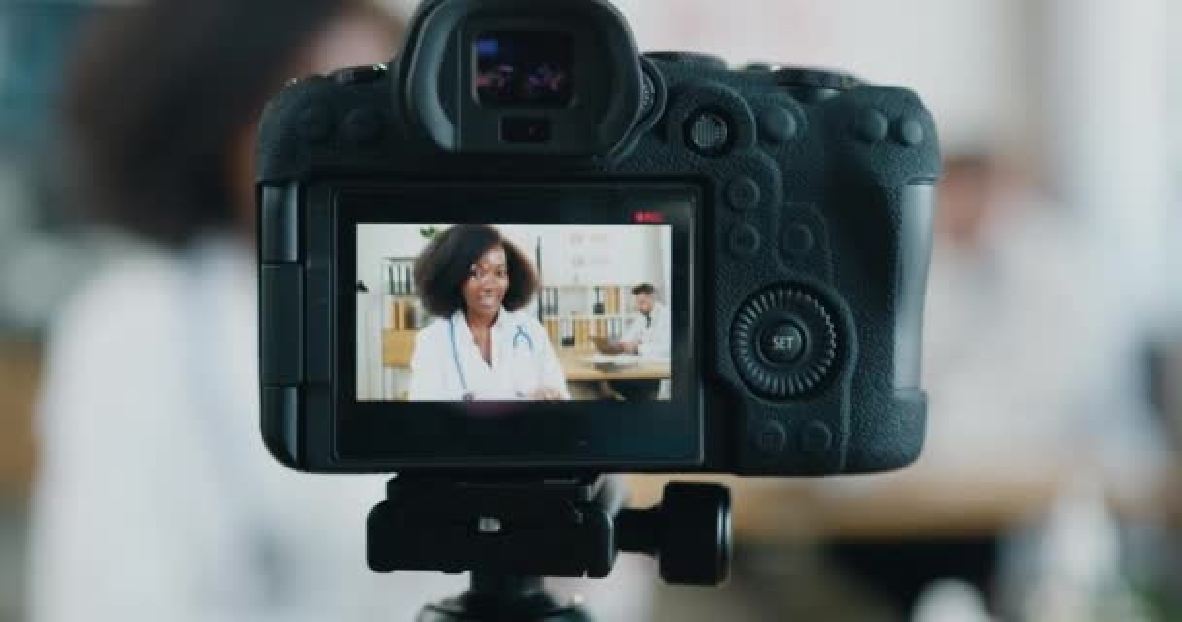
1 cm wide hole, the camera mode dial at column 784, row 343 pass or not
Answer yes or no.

no

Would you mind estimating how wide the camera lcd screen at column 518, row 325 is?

~7.1 cm

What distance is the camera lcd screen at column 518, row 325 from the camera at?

~50.1 cm

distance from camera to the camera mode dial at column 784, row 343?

~51.3 cm

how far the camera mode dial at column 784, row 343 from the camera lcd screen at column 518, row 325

~5.6 cm

